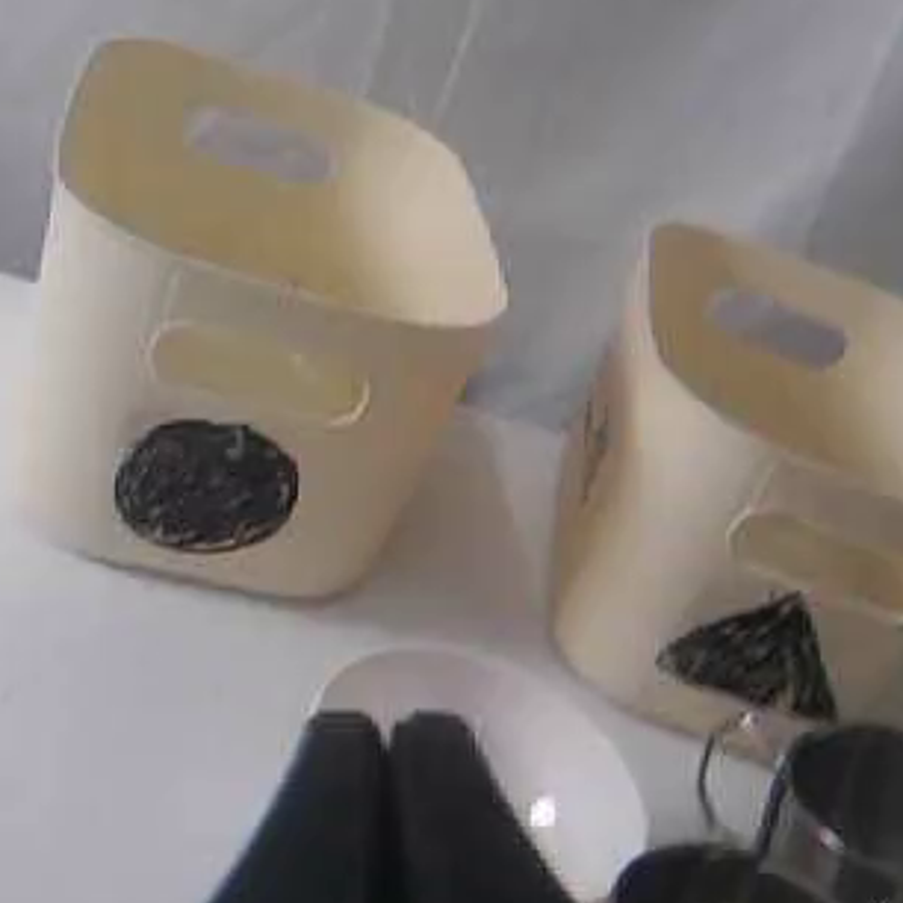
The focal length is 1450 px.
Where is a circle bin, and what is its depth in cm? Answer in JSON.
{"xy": [270, 290], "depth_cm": 49.5}
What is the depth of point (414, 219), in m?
0.704
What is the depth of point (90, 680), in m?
0.517
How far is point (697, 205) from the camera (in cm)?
80.6
